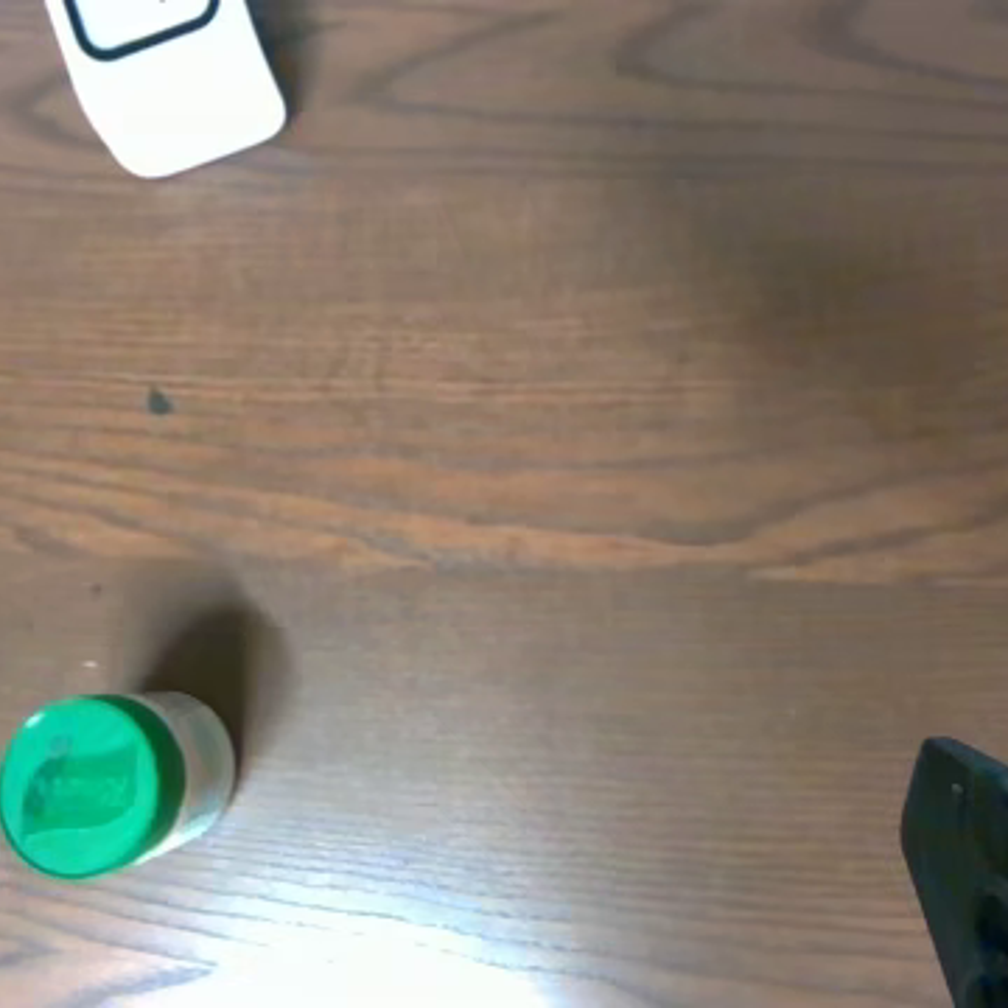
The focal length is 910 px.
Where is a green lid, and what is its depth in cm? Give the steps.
Location: (91, 782)
Endpoints: (91, 698), (91, 875)
Span in the image = 875 − 698 = 177 px
Physical span ≈ 6.0 cm
Distance from the camera = focal length × physical span / span in the image = 910 × 6.0 / 177 = 30.8 cm
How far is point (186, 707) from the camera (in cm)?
38.6
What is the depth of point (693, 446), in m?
0.406
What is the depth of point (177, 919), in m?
0.401
